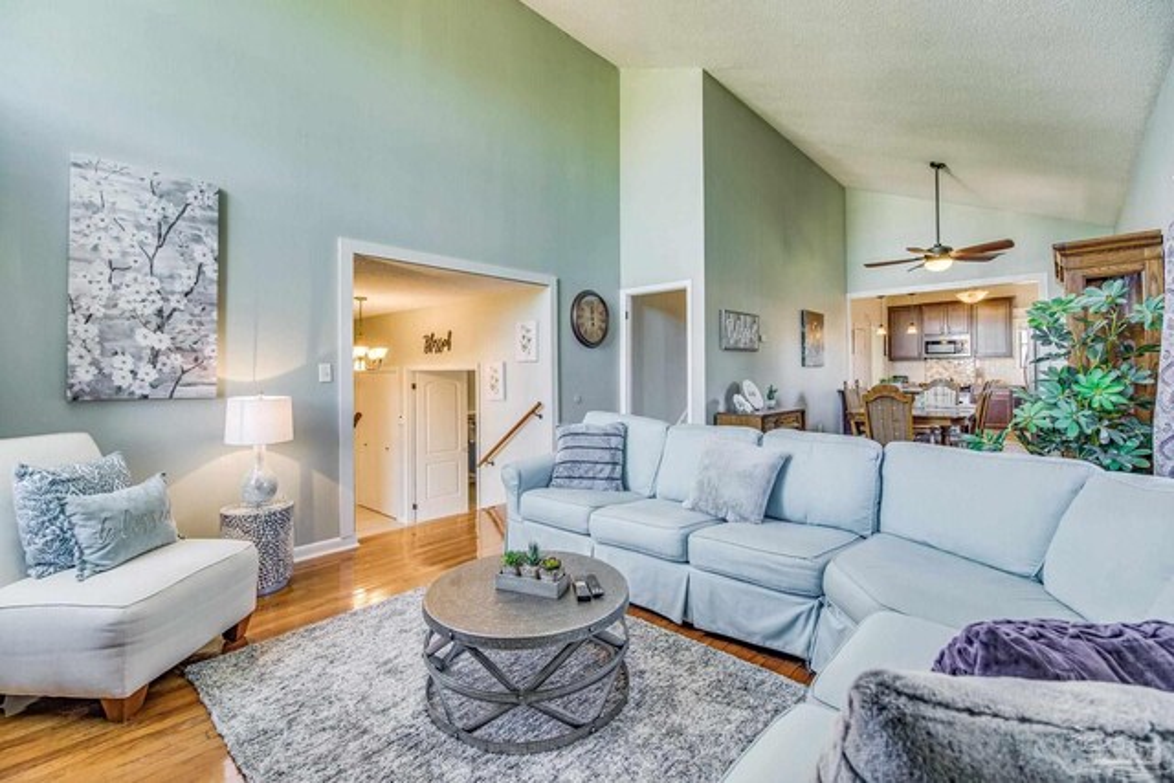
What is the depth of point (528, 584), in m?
2.070
